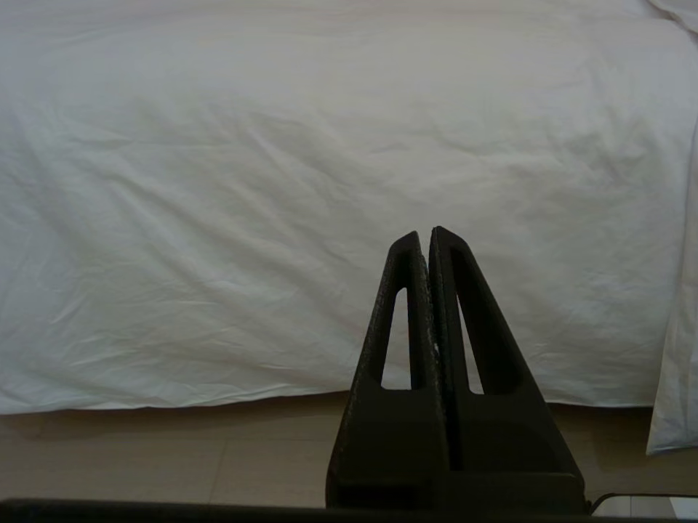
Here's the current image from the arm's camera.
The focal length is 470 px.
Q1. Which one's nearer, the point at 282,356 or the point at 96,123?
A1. point at 96,123

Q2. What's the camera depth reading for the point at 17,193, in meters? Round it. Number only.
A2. 0.56

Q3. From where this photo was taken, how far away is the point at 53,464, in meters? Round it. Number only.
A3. 0.82

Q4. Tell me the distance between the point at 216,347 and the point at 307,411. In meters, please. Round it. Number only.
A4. 0.30

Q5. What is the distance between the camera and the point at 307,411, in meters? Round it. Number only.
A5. 0.85

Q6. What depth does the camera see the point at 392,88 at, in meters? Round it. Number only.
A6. 0.52

